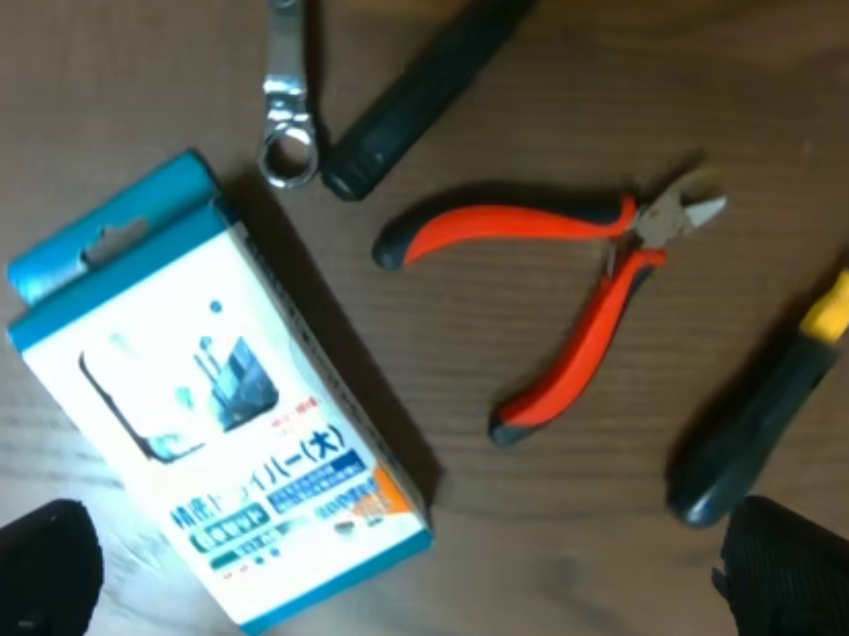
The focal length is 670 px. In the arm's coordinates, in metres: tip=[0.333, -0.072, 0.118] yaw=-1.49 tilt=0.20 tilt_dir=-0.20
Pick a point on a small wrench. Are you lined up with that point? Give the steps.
Small wrench: at (288, 78)
Where the gripper would land: (377, 321)
Gap right in the image ≈ -0.025 m
Gap up in the image ≈ 0.076 m
Image right, in the arm's axes = (cos(yaw), sin(yaw)) = (cos(-1.49), sin(-1.49)) = (0.081, -0.997)
Image up, in the arm's axes = (-sin(yaw), cos(yaw)) = (0.997, 0.081)
Move = gap right · image right + gap up · image up = -0.025 · (0.081, -0.997) + 0.076 · (0.997, 0.081) = (0.074, 0.031) m
Goal = tip + move = (0.333, -0.072) + (0.074, 0.031) = (0.407, -0.041) m
Distance to move = √(0.074² + 0.031²) = 0.080 m
Lined up (within 0.02 m)? 0.080 ≥ 0.02, so no
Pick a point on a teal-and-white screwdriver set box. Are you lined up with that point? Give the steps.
Teal-and-white screwdriver set box: at (165, 341)
Where the gripper would land: (377, 321)
Gap right in the image ≈ -0.063 m
Gap up in the image ≈ 0.000 m
Image right, in the arm's axes = (cos(yaw), sin(yaw)) = (cos(-1.49), sin(-1.49)) = (0.081, -0.997)
Image up, in the arm's axes = (-sin(yaw), cos(yaw)) = (0.997, 0.081)
Move = gap right · image right + gap up · image up = -0.063 · (0.081, -0.997) + 0.000 · (0.997, 0.081) = (-0.005, 0.063) m
Goal = tip + move = (0.333, -0.072) + (-0.005, 0.063) = (0.328, -0.009) m
Distance to move = √((-0.005)² + 0.063²) = 0.063 m
Lined up (within 0.02 m)? 0.063 ≥ 0.02, so no
